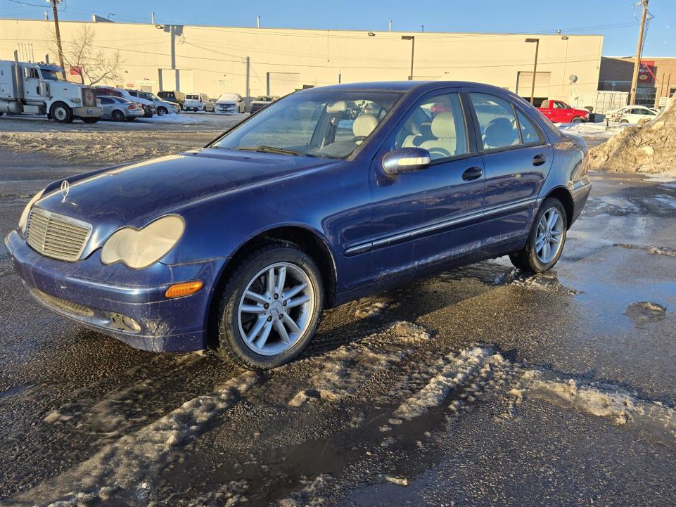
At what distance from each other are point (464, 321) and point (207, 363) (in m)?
1.79

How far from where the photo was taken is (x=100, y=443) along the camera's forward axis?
8.51 feet

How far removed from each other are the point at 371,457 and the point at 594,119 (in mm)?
47915

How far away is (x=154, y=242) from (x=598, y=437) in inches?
90.3

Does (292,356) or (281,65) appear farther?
(281,65)

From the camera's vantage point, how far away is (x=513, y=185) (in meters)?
4.69

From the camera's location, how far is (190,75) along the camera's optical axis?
65.9 m

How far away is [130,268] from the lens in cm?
295

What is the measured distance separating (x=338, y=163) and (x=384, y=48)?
63.0 metres

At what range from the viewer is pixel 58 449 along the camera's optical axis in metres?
2.56

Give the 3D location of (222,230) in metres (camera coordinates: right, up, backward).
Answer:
(-0.58, 0.12, -3.03)

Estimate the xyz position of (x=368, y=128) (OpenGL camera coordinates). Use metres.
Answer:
(0.20, 0.84, -3.98)

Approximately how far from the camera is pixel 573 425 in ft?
9.12

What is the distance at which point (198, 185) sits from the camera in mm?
3325

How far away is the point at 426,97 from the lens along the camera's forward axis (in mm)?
4239

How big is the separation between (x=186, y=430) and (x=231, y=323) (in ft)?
1.97

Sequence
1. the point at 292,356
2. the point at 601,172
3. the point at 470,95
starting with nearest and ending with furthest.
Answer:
the point at 292,356
the point at 470,95
the point at 601,172

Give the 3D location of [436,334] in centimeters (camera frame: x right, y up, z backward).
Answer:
(65, -53, -389)

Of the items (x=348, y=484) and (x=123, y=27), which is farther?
(x=123, y=27)

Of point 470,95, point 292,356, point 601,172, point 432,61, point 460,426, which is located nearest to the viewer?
point 460,426

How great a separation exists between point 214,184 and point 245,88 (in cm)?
6534

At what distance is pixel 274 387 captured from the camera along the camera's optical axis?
3.15 metres

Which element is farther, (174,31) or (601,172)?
(174,31)
